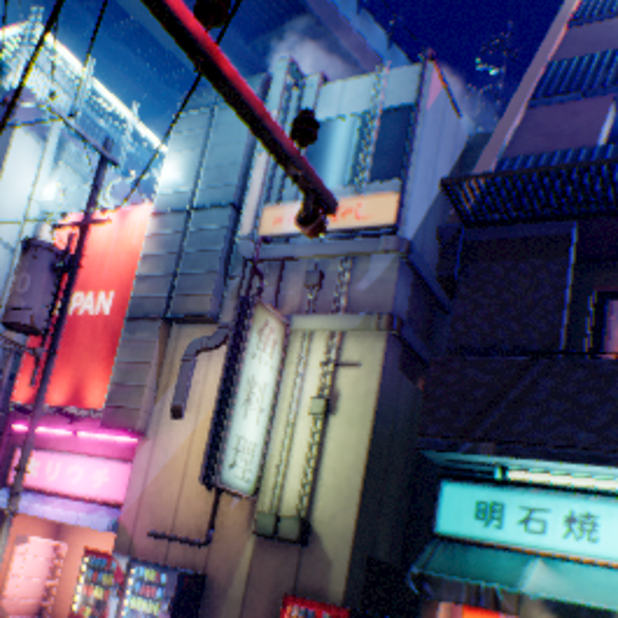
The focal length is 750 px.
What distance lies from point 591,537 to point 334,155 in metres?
9.21

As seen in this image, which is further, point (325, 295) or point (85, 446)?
point (85, 446)

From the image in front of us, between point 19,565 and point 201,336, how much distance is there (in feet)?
24.8

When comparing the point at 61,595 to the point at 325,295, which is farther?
the point at 61,595

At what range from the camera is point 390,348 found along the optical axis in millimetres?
13919

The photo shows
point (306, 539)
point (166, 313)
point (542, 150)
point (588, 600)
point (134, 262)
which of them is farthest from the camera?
point (134, 262)

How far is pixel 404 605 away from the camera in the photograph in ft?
46.5

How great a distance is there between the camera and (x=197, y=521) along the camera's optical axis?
45.1 ft

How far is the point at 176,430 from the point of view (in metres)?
14.8

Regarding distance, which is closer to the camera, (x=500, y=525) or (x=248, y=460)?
(x=500, y=525)

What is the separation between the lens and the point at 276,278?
1498cm

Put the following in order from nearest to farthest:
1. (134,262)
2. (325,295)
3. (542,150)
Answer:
(542,150) < (325,295) < (134,262)

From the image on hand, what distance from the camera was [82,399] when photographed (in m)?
15.9

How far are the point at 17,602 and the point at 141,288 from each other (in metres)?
8.35

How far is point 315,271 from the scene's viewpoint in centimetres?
1471

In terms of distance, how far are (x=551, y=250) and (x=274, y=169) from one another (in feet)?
24.4

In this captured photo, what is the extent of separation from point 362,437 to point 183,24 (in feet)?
35.5

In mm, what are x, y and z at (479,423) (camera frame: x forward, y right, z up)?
(9426, 1961, -1427)

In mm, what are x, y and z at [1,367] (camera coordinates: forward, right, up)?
(17390, -7638, -1436)

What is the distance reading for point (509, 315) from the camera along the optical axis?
9.97m

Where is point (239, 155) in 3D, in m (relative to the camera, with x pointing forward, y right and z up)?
(16.37, -1.61, 3.20)

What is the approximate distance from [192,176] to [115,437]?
604 cm

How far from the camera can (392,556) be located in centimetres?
1413
